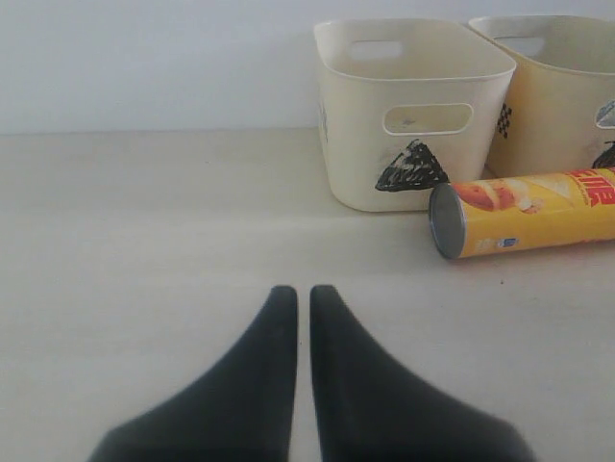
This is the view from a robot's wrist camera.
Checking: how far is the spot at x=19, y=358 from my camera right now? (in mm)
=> Roughly 326 millimetres.
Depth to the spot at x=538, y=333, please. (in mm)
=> It's 347 millimetres away.
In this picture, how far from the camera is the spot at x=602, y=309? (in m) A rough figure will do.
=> 0.37 metres from the camera.
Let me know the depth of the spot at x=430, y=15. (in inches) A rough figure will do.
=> Approximately 24 inches.
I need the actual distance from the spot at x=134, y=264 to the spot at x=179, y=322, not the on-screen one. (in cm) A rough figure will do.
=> My estimate is 9 centimetres.
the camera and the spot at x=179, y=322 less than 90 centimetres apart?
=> yes
